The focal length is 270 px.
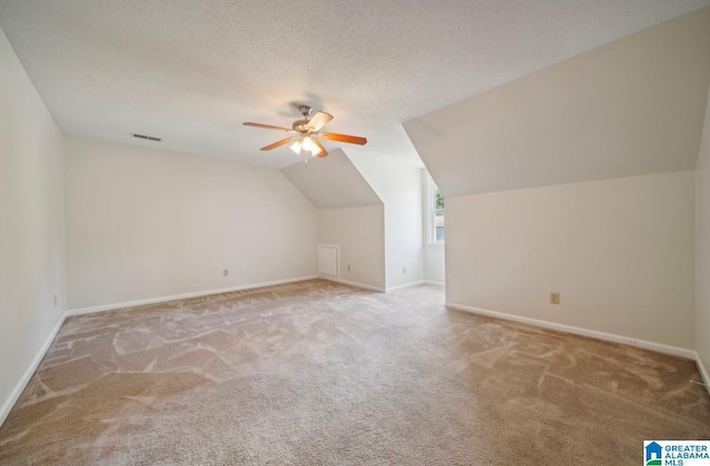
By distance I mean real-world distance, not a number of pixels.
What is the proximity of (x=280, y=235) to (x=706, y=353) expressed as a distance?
5.64 meters

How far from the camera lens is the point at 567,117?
7.85 feet

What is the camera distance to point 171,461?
138 centimetres

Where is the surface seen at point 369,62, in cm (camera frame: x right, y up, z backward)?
(11, 129, -206)

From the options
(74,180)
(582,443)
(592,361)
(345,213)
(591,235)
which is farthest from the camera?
(345,213)

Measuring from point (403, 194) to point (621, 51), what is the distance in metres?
3.52

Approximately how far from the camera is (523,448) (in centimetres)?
143

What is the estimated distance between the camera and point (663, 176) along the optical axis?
8.07 feet

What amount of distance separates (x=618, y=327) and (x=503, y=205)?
65.3 inches

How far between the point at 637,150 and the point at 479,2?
206 centimetres

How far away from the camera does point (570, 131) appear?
2486 mm

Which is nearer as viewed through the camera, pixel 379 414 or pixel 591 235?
pixel 379 414

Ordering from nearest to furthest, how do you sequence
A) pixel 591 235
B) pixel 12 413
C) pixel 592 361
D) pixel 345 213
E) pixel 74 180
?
pixel 12 413 < pixel 592 361 < pixel 591 235 < pixel 74 180 < pixel 345 213

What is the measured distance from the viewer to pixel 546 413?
66.6 inches

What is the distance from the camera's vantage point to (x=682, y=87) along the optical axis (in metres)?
1.91

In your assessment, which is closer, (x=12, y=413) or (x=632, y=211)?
(x=12, y=413)

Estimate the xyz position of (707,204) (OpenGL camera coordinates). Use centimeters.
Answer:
(257, 21, -199)

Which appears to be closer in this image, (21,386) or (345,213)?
(21,386)

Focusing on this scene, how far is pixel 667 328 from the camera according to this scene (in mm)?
2455

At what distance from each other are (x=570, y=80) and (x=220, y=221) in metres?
5.08

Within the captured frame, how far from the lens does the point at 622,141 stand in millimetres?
2375

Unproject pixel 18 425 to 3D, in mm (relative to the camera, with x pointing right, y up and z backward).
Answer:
(-2024, -1157, -1638)

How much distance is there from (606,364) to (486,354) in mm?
916
